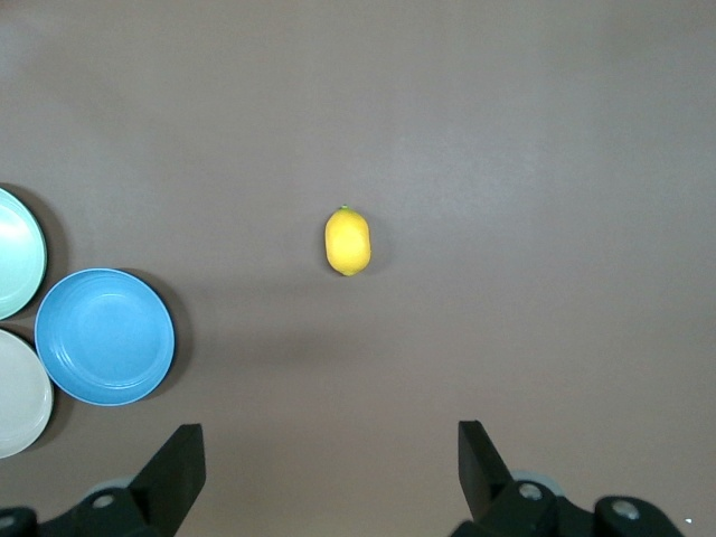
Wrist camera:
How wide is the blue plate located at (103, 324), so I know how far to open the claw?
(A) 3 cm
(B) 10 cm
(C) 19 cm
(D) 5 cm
C
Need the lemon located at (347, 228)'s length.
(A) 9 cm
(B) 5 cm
A
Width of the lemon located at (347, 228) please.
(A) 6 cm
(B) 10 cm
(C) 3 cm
A
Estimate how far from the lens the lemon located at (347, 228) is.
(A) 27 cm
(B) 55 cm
B
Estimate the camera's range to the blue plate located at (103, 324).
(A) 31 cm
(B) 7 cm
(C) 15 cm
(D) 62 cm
D
